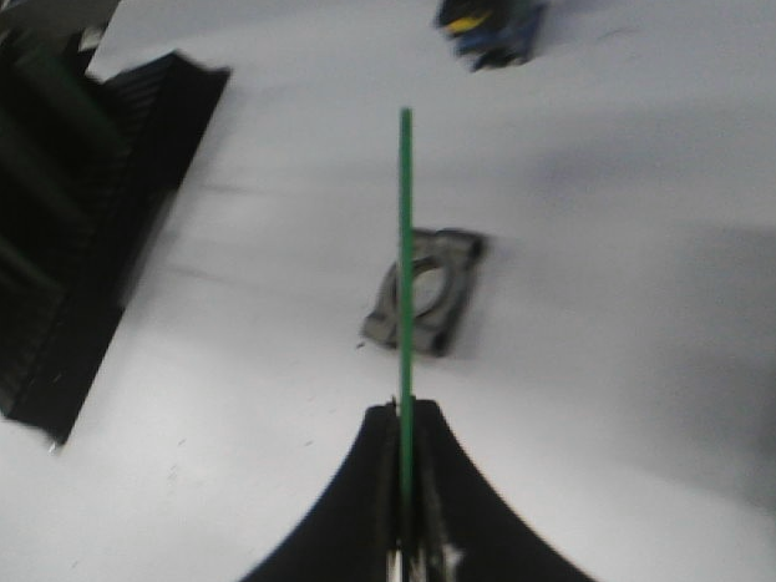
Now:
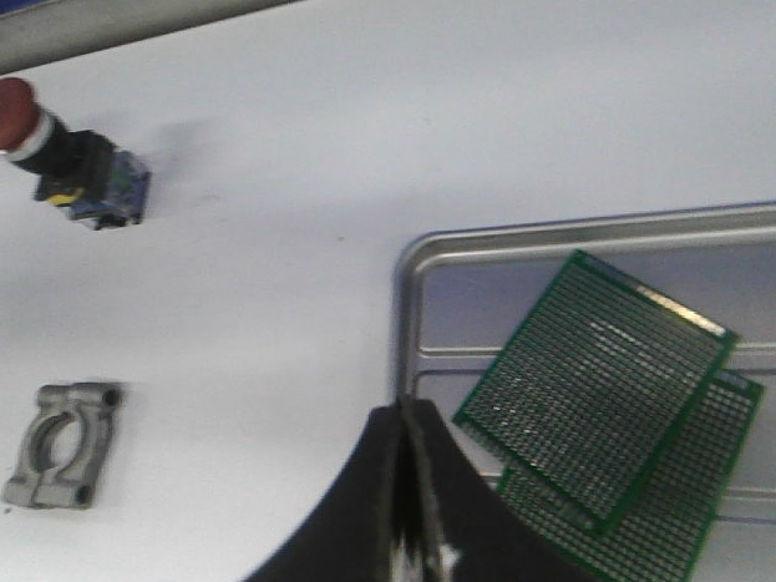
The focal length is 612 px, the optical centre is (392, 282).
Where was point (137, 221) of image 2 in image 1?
[523, 61]
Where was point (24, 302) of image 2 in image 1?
[389, 141]
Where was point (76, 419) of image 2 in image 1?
[441, 266]
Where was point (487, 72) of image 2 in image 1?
out of view
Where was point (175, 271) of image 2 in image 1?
[562, 119]
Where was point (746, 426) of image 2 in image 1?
out of view
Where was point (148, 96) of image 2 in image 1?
out of view
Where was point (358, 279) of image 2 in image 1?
out of view
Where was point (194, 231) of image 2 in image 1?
[593, 74]
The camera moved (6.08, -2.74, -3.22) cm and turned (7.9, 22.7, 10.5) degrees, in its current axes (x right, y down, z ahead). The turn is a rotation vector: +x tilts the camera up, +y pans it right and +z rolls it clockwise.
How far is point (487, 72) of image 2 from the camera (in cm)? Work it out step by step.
Same point in image 1: out of view, so can't triangulate
Depth by eye ≈ 28.5 cm
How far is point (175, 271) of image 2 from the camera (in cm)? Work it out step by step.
Same point in image 1: (562, 119)
Lens distortion: small
Corrected for the turn = (562, 119) rotated by (-7.9, -22.7, -10.5) degrees = (291, 205)
Parallax in x = 291 - 175 = 116 px
Pixels from centre = 291 - 392 = -101 px
Depth = (focal length × move right - pixels from centre × move ahead) / parallax = (612 × 6.08 - (-101) × (-3.22)) / 116 = (3720.96 - 325.22) / 116 = 3395.74 / 116 = 29.3 cm
